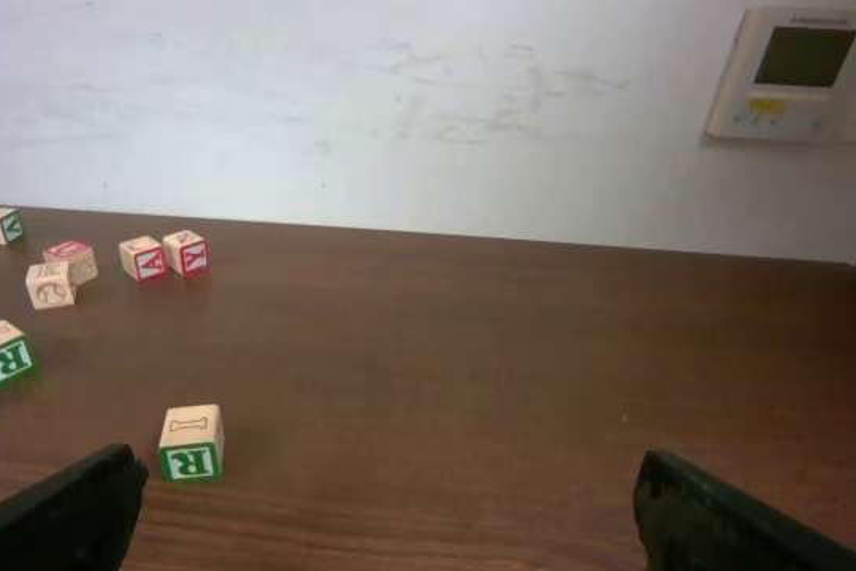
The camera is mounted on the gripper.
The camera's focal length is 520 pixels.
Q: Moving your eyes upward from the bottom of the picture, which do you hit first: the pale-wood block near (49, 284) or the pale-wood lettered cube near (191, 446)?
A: The pale-wood lettered cube.
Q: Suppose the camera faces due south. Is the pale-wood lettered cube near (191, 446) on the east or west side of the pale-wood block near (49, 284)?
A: West.
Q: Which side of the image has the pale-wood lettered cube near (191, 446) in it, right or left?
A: Left.
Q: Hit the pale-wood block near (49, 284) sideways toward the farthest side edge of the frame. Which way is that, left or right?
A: Right.
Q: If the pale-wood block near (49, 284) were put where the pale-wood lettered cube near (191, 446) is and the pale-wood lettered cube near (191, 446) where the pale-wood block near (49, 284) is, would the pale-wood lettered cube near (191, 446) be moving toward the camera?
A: No.
